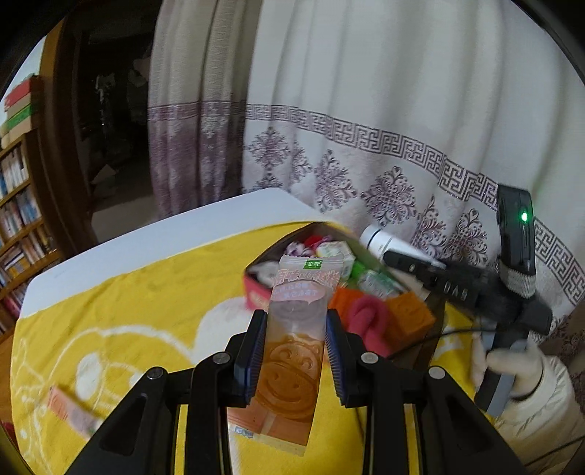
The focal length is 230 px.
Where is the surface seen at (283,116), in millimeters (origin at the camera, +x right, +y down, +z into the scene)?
(-36, -395, 542)

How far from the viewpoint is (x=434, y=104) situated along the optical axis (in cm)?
27.4

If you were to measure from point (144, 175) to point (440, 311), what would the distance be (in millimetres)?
3283

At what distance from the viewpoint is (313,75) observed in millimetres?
373

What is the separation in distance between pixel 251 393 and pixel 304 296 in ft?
0.22

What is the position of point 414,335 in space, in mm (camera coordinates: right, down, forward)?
(136, 90, 221)

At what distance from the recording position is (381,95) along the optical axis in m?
0.30

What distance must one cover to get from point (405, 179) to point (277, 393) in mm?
454

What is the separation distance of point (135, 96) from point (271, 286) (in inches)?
154.55

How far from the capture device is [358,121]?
0.35 meters

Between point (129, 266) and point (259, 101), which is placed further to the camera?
point (259, 101)

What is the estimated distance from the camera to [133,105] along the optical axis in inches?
86.53

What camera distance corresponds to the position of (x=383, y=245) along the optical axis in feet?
0.74

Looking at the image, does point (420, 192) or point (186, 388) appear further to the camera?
point (420, 192)

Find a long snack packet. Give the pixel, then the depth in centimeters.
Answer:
(293,351), 10.7 centimeters

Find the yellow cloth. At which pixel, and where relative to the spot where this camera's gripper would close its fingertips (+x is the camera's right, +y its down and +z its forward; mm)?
(146, 292), offset (-234, 21, 163)

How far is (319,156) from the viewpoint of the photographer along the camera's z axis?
47.0cm

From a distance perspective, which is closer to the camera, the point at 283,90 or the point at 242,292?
the point at 242,292

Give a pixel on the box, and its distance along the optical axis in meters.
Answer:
(256, 292), 0.260 meters

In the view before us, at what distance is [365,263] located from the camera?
35.7cm
